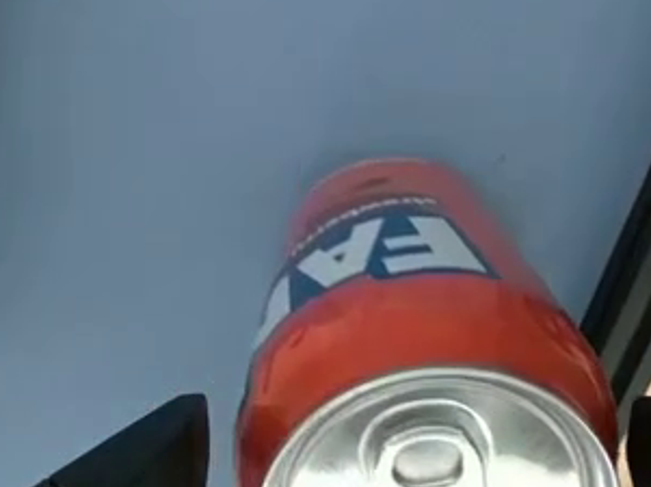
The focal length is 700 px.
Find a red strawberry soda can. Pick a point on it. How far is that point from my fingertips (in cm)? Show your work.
Where the fingertips would meet: pixel (431, 428), depth ≈ 10.9 cm
Red strawberry soda can: pixel (427, 416), depth ≈ 9.6 cm
Forward = object depth − fingertip depth = 9.6 − 10.9 = -1.3 cm
Right of the fingertips ≈ -0.2 cm
Down from the fingertips ≈ -0.4 cm
Distance = √(forward² + right² + down²) = √((-1.3)² + (-0.2)² + (-0.4)²) = 1.4 cm
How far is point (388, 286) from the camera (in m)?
0.11
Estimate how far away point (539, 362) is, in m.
0.10
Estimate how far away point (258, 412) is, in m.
0.10
